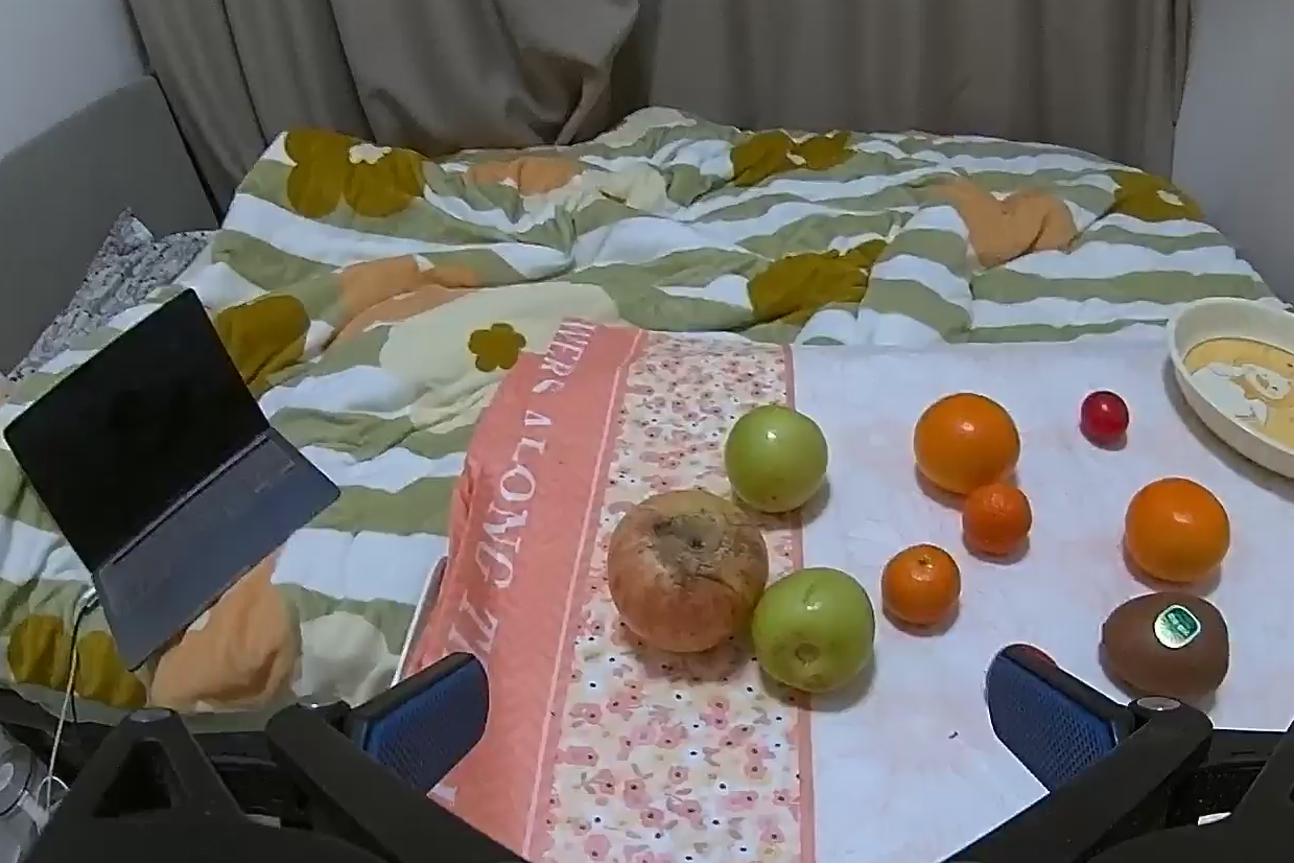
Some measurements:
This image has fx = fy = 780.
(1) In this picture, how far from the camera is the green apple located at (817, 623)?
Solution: 12.4 inches
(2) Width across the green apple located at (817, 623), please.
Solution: 2.1 inches
